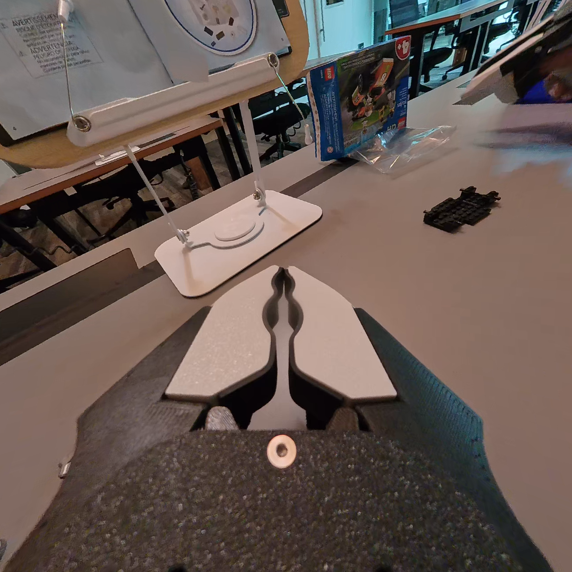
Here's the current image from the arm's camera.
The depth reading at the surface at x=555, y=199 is 26.2 cm.
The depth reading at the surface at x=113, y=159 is 119.8 cm.
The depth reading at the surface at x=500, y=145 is 37.6 cm.
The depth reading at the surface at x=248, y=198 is 43.4 cm.
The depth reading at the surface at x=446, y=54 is 261.8 cm.
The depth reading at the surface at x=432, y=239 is 26.1 cm.
